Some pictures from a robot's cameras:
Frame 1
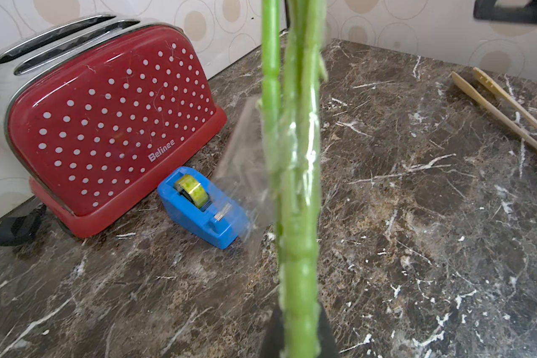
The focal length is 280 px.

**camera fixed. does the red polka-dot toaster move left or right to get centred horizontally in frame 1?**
Right

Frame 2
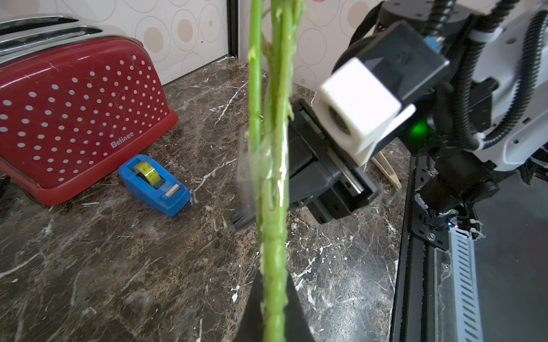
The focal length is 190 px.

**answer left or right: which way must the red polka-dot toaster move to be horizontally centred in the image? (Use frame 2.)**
Right

